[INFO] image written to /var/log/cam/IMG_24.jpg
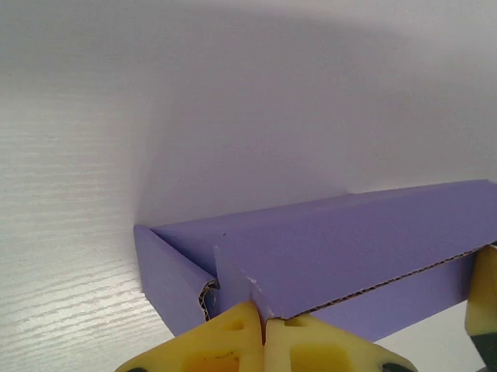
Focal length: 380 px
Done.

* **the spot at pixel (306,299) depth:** 8.5 cm
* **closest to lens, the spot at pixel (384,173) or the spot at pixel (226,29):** the spot at pixel (226,29)
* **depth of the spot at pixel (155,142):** 19.6 cm
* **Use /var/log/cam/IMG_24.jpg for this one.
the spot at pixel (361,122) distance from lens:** 26.4 cm
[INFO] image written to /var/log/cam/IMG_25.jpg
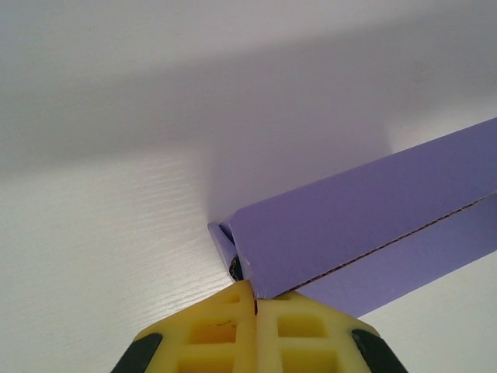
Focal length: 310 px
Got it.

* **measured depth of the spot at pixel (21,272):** 17.9 cm
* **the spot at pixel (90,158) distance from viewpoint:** 18.3 cm
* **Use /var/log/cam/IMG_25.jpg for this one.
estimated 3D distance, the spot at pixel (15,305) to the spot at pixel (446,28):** 36.1 cm
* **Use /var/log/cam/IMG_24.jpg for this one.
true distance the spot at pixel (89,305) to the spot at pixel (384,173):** 21.8 cm
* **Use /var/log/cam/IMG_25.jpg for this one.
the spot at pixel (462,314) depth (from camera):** 26.9 cm
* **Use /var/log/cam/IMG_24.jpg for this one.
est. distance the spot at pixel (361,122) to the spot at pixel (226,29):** 11.6 cm
